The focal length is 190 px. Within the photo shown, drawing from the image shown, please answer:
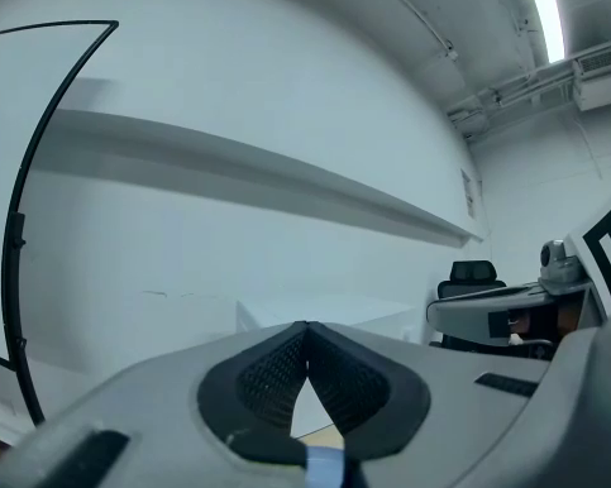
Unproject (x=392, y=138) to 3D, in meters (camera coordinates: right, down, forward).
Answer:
(0.543, -0.645, 1.014)

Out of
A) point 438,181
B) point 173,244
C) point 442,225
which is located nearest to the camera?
point 173,244

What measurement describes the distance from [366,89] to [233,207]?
108.3cm

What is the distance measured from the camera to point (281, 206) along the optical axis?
768 mm

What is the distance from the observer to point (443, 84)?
5.211ft

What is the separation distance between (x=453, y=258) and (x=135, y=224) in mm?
2446

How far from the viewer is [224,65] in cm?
50.2

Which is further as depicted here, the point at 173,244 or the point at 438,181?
the point at 438,181

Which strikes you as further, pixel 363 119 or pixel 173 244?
pixel 363 119

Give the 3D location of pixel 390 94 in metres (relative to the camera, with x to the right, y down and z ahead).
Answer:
(0.638, -1.102, 1.105)

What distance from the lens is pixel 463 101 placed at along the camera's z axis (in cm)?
173.8

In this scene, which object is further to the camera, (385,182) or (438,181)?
(438,181)

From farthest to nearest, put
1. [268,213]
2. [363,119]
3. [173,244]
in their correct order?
[363,119] → [268,213] → [173,244]

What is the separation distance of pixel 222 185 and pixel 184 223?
19.4 cm

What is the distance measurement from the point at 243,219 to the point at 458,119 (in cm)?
326.6

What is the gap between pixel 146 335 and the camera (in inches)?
19.17

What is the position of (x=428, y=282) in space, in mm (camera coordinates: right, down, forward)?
(976, 321, 1371)

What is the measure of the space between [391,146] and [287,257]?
2.927ft

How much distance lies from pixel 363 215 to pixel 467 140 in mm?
3177

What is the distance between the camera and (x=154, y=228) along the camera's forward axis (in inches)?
20.76

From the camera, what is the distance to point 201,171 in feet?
2.005

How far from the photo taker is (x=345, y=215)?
0.950 meters

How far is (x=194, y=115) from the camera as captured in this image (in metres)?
0.458
